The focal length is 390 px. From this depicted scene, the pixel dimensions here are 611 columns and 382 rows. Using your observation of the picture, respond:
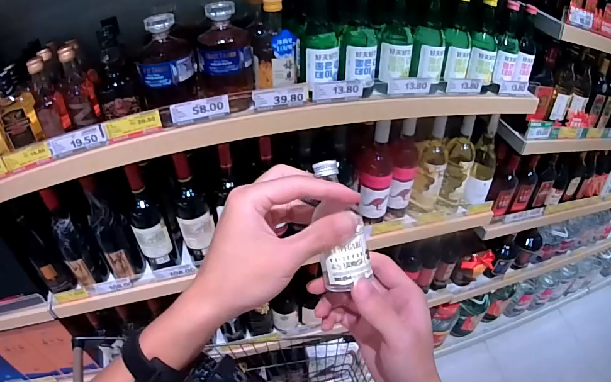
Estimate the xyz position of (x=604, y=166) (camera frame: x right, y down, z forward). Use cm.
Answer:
(110.8, -15.4, 114.3)

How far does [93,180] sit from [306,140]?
435mm

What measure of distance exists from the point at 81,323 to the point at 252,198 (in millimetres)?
918

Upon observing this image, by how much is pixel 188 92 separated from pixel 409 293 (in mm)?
494

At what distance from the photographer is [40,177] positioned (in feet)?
1.86

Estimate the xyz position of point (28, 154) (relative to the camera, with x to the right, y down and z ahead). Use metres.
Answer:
(-0.468, -0.087, 0.547)

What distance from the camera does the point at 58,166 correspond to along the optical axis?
1.836 feet

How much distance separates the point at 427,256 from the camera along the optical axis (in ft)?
3.91

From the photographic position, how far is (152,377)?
252mm

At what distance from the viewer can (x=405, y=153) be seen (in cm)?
88.3

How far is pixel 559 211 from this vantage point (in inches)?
47.22

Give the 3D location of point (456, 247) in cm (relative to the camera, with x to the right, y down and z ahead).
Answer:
(49.6, 17.0, 120.3)

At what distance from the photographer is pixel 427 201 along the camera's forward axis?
0.99 m

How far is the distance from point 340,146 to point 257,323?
631 millimetres

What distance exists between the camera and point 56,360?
0.97 meters

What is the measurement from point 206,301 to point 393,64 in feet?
1.87

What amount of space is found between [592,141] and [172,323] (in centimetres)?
117.4

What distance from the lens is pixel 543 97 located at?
33.60 inches
